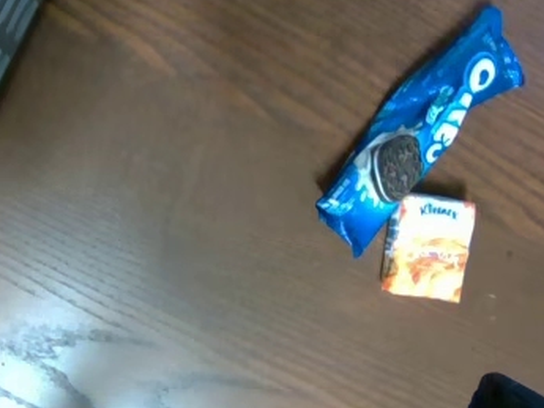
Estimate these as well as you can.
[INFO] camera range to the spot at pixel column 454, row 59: 14.3 in
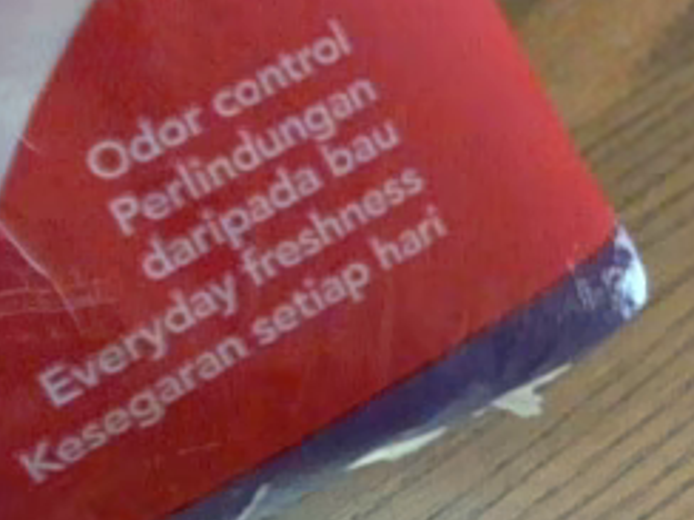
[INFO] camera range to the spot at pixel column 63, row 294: 2.9 in
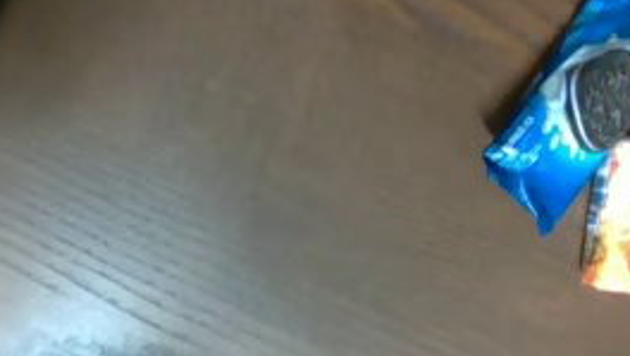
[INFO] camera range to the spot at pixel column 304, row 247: 14.6 in
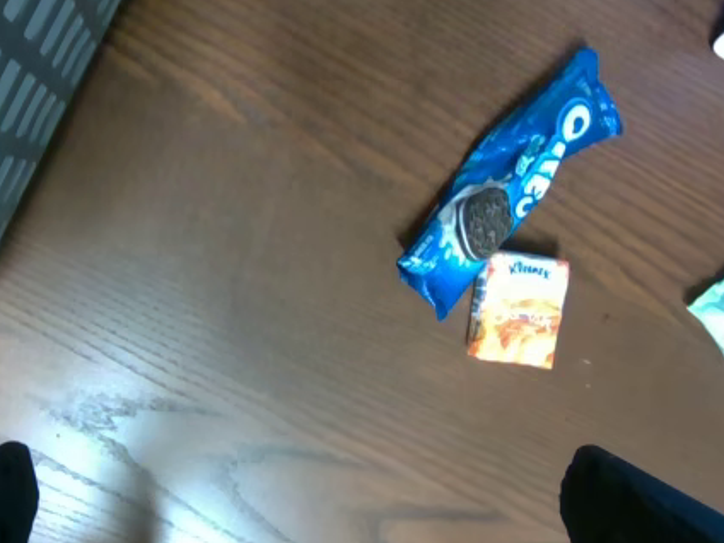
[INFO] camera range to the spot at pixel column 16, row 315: 12.9 in
